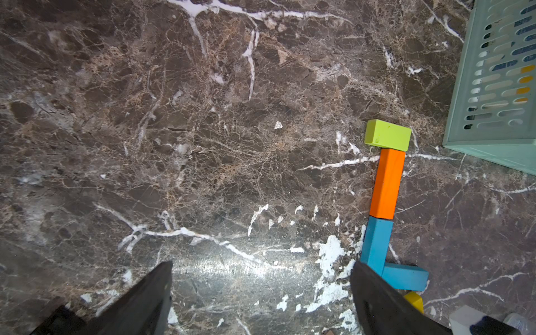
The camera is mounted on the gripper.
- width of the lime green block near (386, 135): 3.1 centimeters
